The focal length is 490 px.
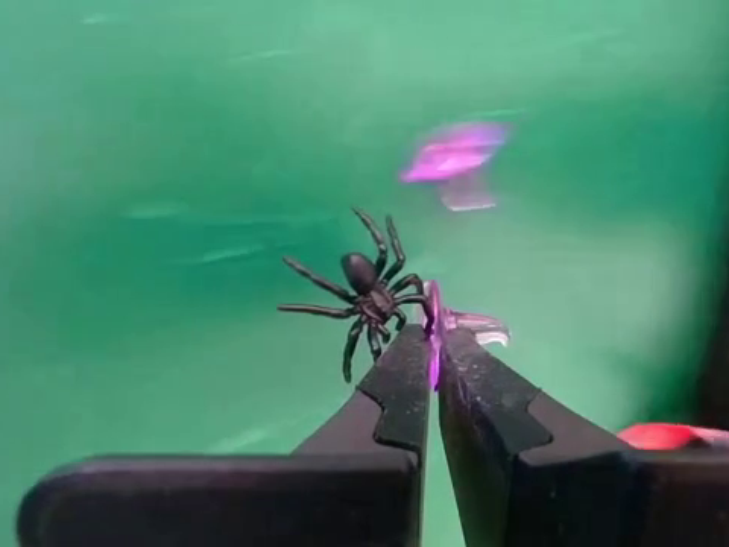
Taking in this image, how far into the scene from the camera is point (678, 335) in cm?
16.8

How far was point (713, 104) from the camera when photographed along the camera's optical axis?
141mm

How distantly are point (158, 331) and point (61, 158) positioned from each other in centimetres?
4.4

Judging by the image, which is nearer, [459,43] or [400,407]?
[400,407]

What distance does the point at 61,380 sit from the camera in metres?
0.121

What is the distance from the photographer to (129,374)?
4.94 inches

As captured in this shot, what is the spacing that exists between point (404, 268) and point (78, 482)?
0.106 metres

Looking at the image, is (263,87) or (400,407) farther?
(263,87)

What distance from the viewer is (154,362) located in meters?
0.126

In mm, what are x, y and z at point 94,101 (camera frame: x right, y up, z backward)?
(-55, 36, -105)

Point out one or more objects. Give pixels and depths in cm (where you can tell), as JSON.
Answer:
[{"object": "black spider", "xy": [360, 269], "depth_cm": 12.0}, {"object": "tiny purple trinket", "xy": [433, 316]}]

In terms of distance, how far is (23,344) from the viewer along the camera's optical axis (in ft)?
0.380

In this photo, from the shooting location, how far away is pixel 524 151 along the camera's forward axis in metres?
0.132

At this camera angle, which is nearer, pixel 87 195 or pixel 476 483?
pixel 476 483

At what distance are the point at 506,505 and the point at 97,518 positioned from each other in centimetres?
4.6

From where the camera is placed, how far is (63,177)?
4.23 inches

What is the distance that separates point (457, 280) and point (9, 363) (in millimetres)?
111

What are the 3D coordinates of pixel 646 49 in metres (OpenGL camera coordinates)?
(0.078, 0.062, -0.130)
